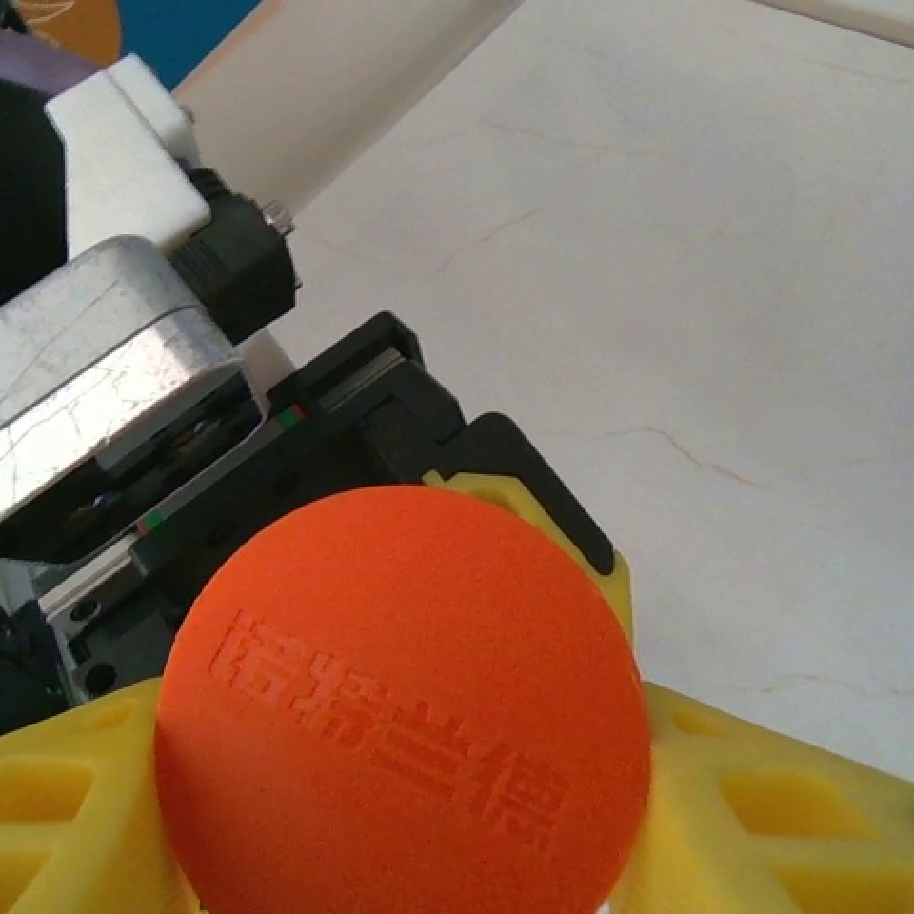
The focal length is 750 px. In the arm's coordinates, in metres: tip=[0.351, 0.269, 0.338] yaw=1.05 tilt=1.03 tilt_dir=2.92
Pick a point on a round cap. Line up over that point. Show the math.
Round cap: at (400, 724)
Going straight down, the gripper lands at: (406, 724)
Offset right in the picture ≈ 0.009 m
Offset up in the picture ≈ -0.004 m
Picture right, in the arm's axes = (cos(yaw), sin(yaw)) = (cos(1.05), sin(1.05)) = (0.498, 0.867)
Picture up, in the arm's axes = (-sin(yaw), cos(yaw)) = (-0.867, 0.498)
Move = offset right · picture right + offset up · picture up = 0.009 · (0.498, 0.867) + (-0.004) · (-0.867, 0.498) = (0.008, 0.006) m
New position = tip + move = (0.351, 0.269) + (0.008, 0.006) = (0.359, 0.275) m
Distance to move = √(0.008² + 0.006²) = 0.010 m
Lined up to begin with (within 0.02 m)? 0.010 < 0.02, so yes
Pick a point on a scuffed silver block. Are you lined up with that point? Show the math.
Scuffed silver block: at (75, 410)
Going straight down, the gripper lands at: (406, 724)
Offset right in the picture ≈ -0.026 m
Offset up in the picture ≈ 0.032 m
Picture right, in the arm's axes = (cos(yaw), sin(yaw)) = (cos(1.05), sin(1.05)) = (0.498, 0.867)
Picture up, in the arm's axes = (-sin(yaw), cos(yaw)) = (-0.867, 0.498)
Move = offset right · picture right + offset up · picture up = -0.026 · (0.498, 0.867) + 0.032 · (-0.867, 0.498) = (-0.041, -0.007) m
New position = tip + move = (0.351, 0.269) + (-0.041, -0.007) = (0.310, 0.262) m
Distance to move = √((-0.041)² + (-0.007)²) = 0.042 m
Lined up (within 0.02 m)? 0.042 ≥ 0.02, so no
